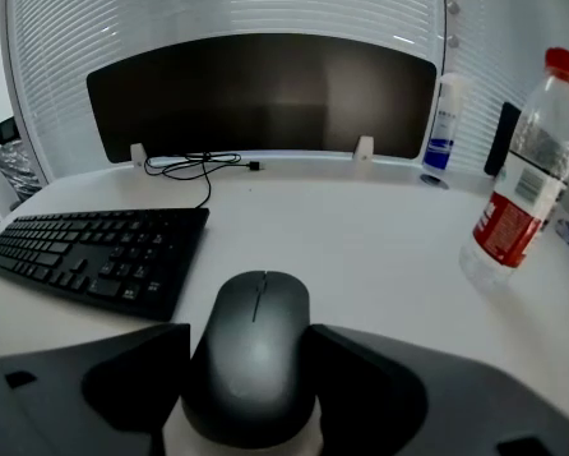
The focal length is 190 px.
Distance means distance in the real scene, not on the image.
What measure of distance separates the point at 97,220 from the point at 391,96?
570mm

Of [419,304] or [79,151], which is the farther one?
[79,151]

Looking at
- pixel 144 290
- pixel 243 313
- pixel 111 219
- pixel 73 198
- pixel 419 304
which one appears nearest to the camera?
pixel 243 313

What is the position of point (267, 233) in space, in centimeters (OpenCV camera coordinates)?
(-1.8, 0.5, 20.5)

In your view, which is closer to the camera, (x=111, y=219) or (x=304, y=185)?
(x=111, y=219)

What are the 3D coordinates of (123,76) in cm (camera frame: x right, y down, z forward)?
(-32.8, -33.8, 25.9)

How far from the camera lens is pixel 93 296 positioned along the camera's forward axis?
0.102 metres

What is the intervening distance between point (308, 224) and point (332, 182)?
13.6 centimetres

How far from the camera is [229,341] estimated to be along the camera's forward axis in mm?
80

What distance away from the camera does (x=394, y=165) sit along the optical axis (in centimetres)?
43.5

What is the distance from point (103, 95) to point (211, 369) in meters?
0.563

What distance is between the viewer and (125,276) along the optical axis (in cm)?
11.9

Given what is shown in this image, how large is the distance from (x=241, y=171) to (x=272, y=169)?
0.059 metres

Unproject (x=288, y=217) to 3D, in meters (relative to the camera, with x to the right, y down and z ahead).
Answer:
(0.006, -0.012, 0.231)

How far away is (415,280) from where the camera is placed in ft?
0.541

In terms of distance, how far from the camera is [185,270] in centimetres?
14.0

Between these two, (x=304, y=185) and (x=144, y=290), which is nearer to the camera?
(x=144, y=290)

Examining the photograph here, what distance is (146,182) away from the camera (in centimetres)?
30.9

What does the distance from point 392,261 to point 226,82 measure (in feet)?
1.334

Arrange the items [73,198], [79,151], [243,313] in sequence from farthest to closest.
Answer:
[79,151]
[73,198]
[243,313]

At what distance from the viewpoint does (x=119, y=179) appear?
1.074ft

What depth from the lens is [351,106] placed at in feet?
1.209

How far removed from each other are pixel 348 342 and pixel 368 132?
0.452m
